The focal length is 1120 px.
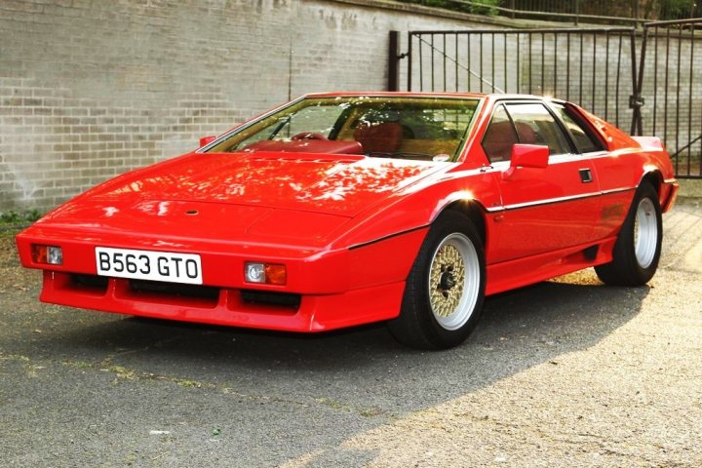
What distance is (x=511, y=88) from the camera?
1748 cm

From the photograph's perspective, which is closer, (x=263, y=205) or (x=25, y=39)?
(x=263, y=205)

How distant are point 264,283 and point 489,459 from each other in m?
1.33

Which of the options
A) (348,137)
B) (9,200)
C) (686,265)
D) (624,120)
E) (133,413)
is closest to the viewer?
(133,413)

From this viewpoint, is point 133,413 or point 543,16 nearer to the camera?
point 133,413

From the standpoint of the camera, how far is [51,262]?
16.7 ft

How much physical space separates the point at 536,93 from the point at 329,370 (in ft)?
46.7

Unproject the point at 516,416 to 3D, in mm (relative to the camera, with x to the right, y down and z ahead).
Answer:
(629, 696, 4254)

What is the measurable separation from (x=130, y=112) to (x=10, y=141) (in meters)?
1.54

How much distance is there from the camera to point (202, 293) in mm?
4930

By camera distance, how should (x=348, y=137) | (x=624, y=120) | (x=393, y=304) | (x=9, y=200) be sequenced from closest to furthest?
(x=393, y=304), (x=348, y=137), (x=9, y=200), (x=624, y=120)

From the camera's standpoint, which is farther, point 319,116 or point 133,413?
point 319,116

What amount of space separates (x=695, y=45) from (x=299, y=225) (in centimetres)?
1708

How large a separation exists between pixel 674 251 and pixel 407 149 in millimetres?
4006

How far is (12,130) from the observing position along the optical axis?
9.80 m

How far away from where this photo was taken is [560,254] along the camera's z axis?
6.41 meters

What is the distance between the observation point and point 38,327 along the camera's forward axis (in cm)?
585

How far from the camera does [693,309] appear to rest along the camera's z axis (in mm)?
6559

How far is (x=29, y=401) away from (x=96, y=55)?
6.77 m

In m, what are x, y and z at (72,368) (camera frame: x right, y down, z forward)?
(-1.22, 0.59, 4.89)

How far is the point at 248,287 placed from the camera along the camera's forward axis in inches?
183

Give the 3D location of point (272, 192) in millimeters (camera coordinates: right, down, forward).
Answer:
(-365, -192, 5191)

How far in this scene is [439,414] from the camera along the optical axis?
168 inches
